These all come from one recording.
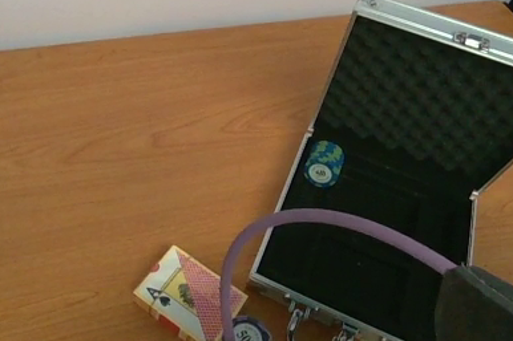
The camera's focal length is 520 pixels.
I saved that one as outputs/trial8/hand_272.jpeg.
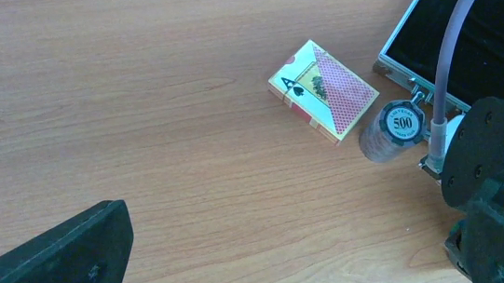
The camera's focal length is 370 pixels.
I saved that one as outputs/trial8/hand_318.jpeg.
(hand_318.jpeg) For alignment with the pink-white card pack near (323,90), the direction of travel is right.
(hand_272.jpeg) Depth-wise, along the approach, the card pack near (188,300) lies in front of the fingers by 296 mm.
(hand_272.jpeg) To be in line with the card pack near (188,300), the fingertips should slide 10 mm to the left.
